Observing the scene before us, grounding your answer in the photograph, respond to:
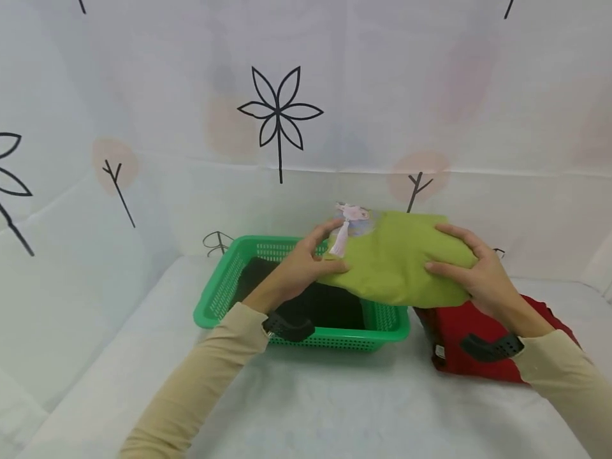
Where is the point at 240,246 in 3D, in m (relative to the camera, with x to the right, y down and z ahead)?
(-0.139, 0.040, 0.641)

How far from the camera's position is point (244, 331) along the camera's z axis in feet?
1.172

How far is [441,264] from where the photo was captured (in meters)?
0.397

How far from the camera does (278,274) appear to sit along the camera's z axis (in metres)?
0.395

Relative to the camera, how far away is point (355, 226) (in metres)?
0.472

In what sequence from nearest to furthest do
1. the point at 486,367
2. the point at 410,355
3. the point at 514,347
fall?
1. the point at 514,347
2. the point at 486,367
3. the point at 410,355

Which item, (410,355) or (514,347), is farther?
(410,355)

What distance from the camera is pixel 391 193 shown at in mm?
573

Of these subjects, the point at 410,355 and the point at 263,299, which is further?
the point at 410,355

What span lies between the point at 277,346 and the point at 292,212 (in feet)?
0.958

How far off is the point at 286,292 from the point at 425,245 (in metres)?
0.210

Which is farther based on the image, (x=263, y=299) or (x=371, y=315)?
(x=371, y=315)

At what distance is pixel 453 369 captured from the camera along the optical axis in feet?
1.556

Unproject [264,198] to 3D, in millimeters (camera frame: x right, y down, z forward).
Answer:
(-85, -71, 620)

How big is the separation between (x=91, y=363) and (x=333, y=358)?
0.416m

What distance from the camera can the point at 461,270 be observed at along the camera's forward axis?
378 mm

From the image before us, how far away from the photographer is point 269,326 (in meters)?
0.380

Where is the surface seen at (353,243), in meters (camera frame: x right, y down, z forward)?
(0.072, 0.023, 0.452)

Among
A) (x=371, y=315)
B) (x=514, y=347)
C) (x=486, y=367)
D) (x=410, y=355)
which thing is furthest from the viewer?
(x=371, y=315)

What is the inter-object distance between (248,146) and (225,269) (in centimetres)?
26.2

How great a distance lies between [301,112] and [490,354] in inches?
18.27

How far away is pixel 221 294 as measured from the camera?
0.568m

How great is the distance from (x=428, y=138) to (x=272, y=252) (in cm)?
41.8
